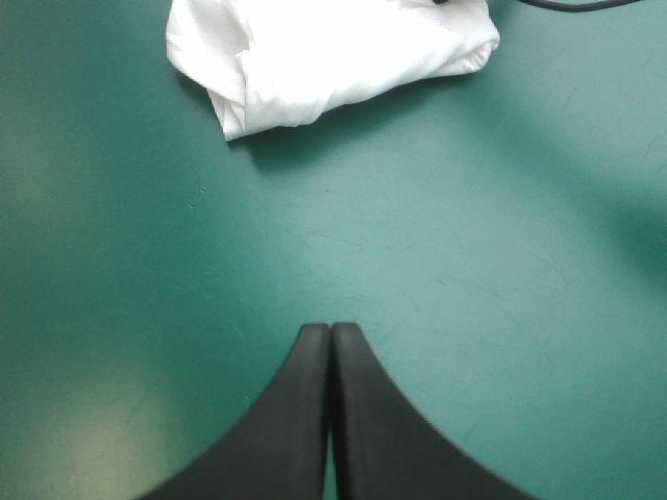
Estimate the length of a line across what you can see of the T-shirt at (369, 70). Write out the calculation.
Real size ≈ 21.7 cm
Edges: (179, 70), (476, 70)
Size in pixels = 476 - 179 = 297 px
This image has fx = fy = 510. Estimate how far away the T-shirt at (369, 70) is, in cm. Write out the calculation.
Distance = focal length * real size / size in pixels = 510 * 21.7 / 297 = 37.3 cm
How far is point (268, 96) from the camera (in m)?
0.338
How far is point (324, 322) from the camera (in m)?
0.346
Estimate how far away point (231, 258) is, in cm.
35.7
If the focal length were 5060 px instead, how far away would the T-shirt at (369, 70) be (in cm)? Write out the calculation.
Distance = focal length * real size / size in pixels = 5060 * 21.7 / 297 = 369.7 cm
